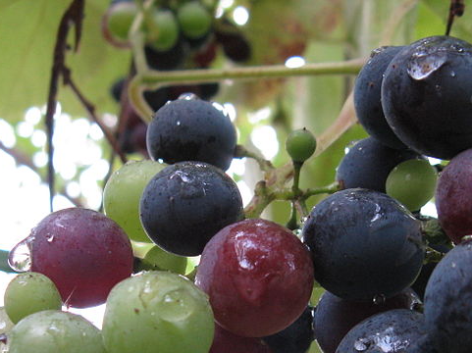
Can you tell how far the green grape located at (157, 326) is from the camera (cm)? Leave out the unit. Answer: 13
